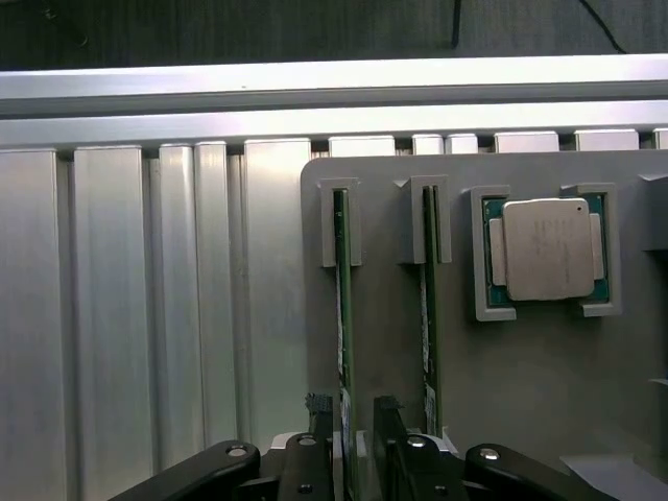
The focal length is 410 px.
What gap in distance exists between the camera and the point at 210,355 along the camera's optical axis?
0.192 m

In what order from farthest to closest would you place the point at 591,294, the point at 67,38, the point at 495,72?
the point at 67,38
the point at 495,72
the point at 591,294

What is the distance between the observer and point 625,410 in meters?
0.188

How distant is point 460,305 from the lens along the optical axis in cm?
18.5

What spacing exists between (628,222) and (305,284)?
0.503 feet

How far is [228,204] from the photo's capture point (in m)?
0.196

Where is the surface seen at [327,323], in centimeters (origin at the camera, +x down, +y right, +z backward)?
(3.0, -0.3, -18.5)

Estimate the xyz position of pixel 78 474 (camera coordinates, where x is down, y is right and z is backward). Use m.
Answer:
(0.102, -0.119, -0.189)

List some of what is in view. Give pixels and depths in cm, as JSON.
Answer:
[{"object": "grey holder", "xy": [532, 386], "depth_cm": 18.6}, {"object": "processor", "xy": [547, 247], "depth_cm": 17.3}, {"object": "ram", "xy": [343, 302], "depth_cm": 16.7}, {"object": "bench", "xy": [116, 313], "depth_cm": 19.1}]

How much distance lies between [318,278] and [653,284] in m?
0.156

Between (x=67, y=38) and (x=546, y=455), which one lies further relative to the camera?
(x=67, y=38)

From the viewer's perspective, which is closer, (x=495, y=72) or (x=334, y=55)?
(x=495, y=72)

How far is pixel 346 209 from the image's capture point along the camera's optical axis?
0.162 metres

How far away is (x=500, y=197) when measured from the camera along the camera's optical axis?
0.179m

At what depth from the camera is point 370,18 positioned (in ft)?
3.449

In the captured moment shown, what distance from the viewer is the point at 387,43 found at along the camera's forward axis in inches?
41.37

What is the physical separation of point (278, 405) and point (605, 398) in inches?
5.96

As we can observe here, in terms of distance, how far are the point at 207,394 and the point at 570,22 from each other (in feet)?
4.314
